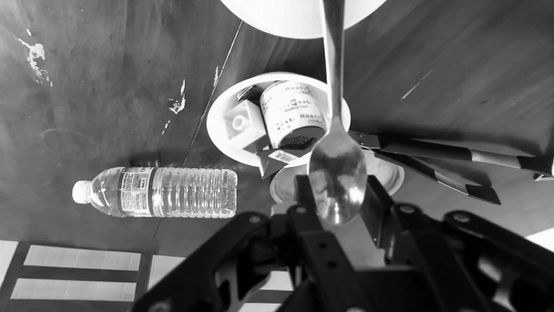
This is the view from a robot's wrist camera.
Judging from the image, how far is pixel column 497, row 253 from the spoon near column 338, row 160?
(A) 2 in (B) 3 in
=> (B)
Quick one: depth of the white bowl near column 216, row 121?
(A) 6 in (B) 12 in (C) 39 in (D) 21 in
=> (B)
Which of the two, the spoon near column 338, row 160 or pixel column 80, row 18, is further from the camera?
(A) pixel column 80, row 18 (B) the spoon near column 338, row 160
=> (A)
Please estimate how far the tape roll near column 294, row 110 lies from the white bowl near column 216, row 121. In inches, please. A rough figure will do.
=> 3 in
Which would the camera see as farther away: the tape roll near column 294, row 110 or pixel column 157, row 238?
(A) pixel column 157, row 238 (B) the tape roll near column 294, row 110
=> (A)
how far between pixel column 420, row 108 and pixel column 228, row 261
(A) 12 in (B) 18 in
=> (A)
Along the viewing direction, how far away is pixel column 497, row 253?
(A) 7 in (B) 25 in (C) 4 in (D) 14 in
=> (C)
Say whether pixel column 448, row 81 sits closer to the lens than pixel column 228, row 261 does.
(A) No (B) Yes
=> (A)
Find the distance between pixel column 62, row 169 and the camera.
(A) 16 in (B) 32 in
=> (A)
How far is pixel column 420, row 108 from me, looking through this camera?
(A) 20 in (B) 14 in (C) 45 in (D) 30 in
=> (B)
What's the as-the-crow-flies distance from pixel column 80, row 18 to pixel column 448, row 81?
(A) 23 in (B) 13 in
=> (B)
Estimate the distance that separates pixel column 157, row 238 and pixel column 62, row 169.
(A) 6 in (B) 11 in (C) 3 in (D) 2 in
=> (B)
